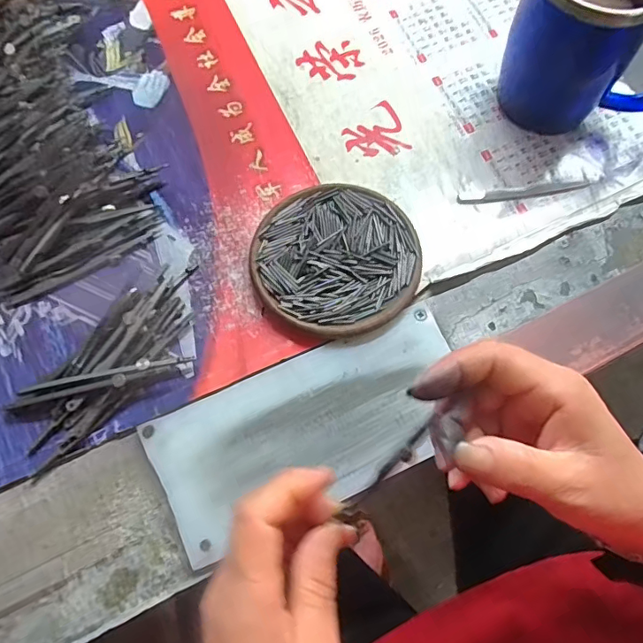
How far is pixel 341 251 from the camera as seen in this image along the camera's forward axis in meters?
0.355

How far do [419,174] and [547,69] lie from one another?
0.116m

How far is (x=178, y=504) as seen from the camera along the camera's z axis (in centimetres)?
30.9

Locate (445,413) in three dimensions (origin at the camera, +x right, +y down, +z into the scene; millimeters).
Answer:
(62, 45, 244)

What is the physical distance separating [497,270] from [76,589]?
332 mm

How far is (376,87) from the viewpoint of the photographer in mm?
415

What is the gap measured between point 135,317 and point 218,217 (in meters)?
0.094

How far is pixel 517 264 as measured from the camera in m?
0.359

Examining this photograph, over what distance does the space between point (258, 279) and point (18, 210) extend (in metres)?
0.169

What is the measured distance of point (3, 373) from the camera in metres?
0.348

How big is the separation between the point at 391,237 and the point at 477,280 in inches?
2.74

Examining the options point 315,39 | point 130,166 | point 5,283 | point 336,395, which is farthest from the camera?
point 315,39

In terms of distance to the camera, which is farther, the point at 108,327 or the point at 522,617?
the point at 522,617

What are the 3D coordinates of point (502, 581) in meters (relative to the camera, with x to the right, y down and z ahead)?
(0.150, 0.214, 0.403)

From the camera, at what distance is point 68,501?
0.322 meters

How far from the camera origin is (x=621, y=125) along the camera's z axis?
0.389m

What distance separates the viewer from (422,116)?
1.322 feet

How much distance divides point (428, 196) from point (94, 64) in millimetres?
294

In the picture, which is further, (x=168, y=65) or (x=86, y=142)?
(x=168, y=65)

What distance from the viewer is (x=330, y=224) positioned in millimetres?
360

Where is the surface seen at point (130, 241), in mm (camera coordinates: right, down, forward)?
(-133, -57, 371)

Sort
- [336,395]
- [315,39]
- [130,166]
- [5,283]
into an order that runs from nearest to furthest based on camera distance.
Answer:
[336,395], [5,283], [130,166], [315,39]

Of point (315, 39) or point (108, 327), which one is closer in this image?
point (108, 327)
